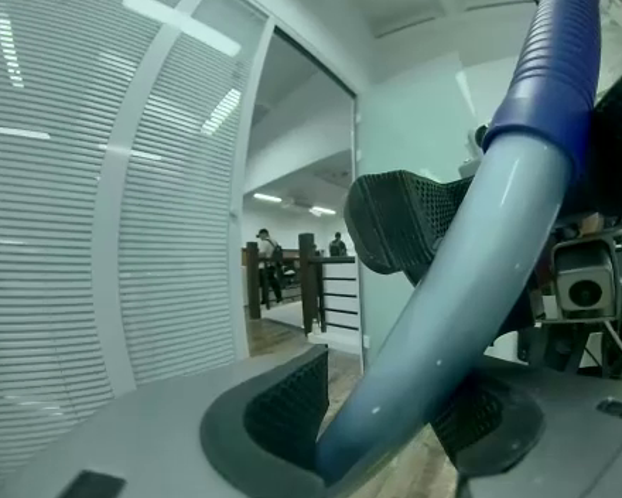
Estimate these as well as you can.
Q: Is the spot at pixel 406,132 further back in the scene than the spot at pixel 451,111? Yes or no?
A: Yes
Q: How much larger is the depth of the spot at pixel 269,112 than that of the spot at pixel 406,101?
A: Around 8.3 feet
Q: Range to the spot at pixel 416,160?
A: Around 4.2 feet
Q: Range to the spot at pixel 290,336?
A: Around 9.9 feet
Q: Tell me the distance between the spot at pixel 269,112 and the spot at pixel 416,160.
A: Around 11.9 feet
